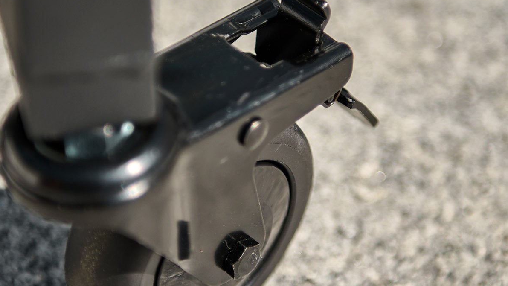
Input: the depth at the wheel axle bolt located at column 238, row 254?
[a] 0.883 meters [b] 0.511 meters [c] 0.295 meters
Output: c
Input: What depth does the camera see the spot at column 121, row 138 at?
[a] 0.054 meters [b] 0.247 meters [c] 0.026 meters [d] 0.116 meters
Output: b
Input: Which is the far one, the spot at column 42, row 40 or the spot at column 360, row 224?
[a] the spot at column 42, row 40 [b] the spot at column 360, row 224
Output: b
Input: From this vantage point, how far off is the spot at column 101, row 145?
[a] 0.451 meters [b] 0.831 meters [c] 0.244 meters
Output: c
